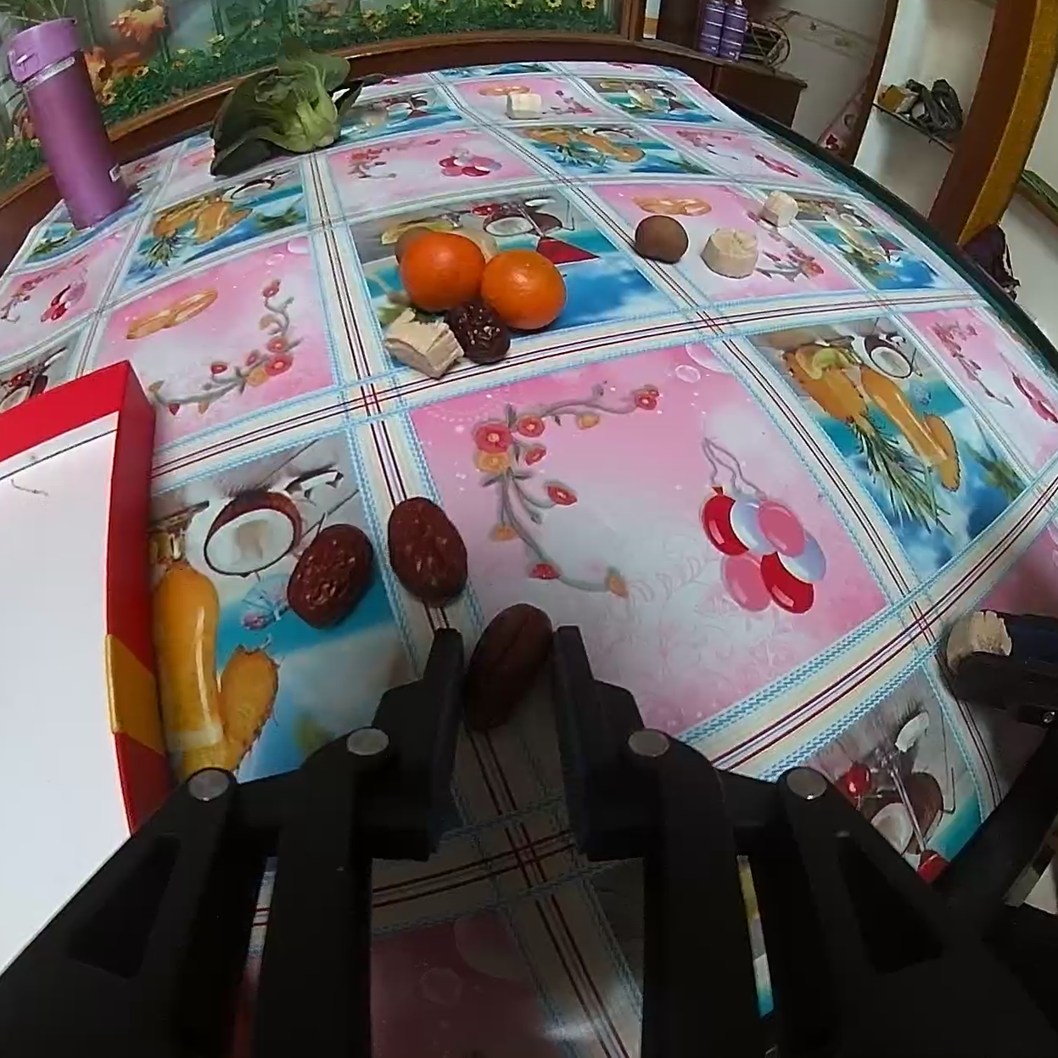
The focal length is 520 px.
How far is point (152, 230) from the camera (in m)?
0.273
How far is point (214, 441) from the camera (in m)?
0.167
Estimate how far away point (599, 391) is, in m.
0.178
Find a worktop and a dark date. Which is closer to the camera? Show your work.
Worktop: at (679, 482), depth ≈ 15.8 cm
Dark date: at (509, 668), depth ≈ 11.6 cm
Comparison: 11.6 < 15.8
Closer to the camera: dark date
